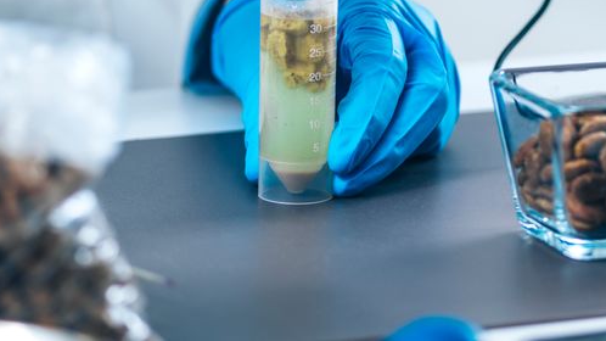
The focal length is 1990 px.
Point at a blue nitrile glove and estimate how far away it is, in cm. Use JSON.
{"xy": [368, 83], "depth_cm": 75.7}
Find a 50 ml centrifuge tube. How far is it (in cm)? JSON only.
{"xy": [297, 46], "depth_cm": 73.0}
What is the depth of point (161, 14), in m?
1.09
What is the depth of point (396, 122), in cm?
76.1
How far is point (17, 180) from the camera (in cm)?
53.3
